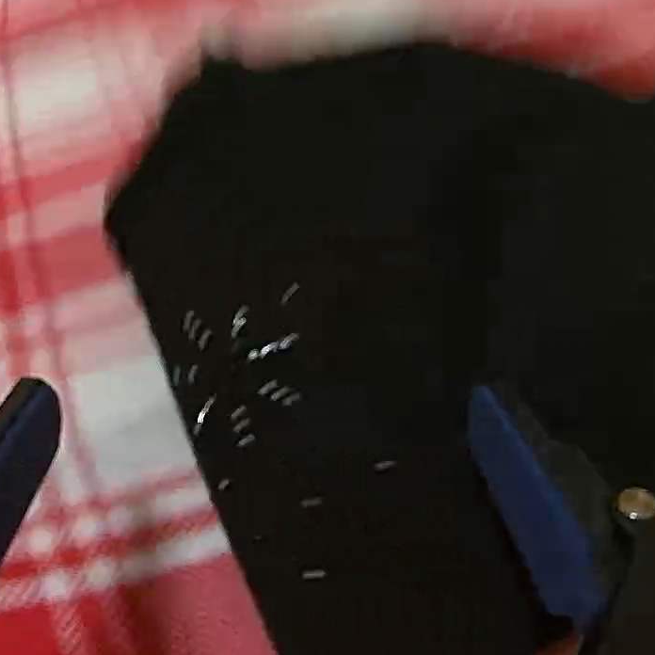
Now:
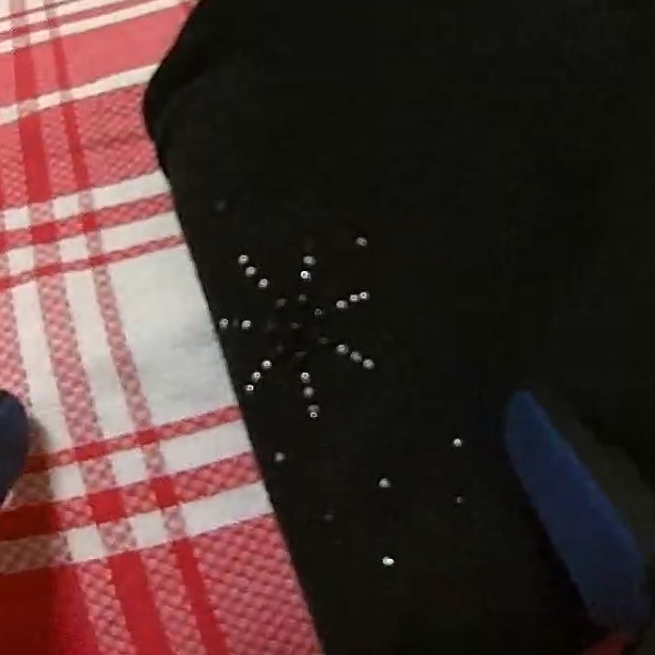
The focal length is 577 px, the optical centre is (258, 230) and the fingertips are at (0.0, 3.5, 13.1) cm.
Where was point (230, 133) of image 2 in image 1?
[178, 233]
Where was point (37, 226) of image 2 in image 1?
[13, 335]
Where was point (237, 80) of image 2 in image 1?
[184, 188]
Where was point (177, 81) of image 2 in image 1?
[130, 193]
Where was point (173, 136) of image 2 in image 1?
[130, 236]
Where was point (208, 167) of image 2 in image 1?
[160, 263]
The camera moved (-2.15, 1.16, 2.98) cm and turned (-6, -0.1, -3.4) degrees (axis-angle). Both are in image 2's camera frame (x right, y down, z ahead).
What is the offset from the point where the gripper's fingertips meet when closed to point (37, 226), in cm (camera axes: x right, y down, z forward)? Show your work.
Match in image 1: (13, 335)
Lens distortion: too large to triangulate
Depth by eye ~ 14.0 cm
Right of the camera ~ -5.7 cm
Down from the camera ~ -0.1 cm
Offset = (right, down, depth) - fingertips = (-5.7, -0.1, 14.0) - (0.0, 3.5, 13.1) = (-5.7, -3.6, 0.9) cm
Between the fingers? no
